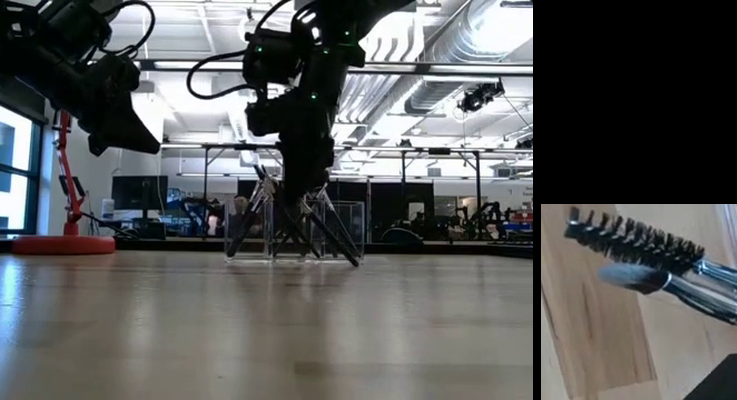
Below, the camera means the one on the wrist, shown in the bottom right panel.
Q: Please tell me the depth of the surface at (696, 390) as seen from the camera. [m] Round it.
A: Approximately 0.08 meters
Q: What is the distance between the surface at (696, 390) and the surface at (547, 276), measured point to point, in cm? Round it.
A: Approximately 13 centimeters
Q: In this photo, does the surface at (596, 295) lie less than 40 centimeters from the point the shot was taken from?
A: Yep
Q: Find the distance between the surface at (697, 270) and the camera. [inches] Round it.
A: Approximately 3 inches
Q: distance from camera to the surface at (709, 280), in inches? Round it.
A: Approximately 3 inches
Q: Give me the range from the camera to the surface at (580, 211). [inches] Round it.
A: Approximately 7 inches
